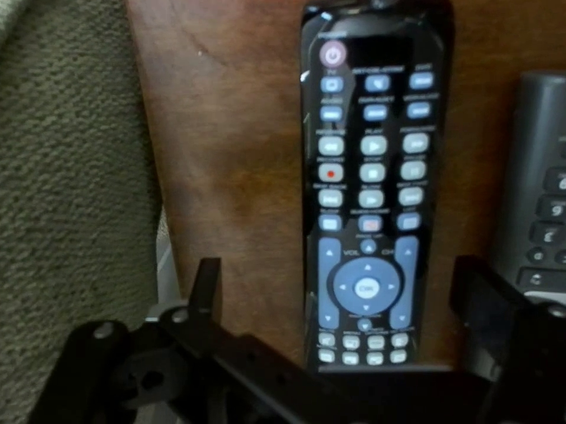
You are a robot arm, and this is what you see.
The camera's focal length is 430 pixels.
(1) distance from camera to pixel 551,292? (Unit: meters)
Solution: 0.168 meters
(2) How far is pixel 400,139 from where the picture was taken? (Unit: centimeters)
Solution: 14.7 centimeters
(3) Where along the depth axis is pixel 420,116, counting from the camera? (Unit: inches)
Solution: 5.7 inches
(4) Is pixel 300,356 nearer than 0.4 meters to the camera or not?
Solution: yep
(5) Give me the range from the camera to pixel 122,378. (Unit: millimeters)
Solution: 102 millimeters
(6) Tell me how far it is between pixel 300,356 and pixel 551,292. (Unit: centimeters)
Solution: 11.4 centimeters
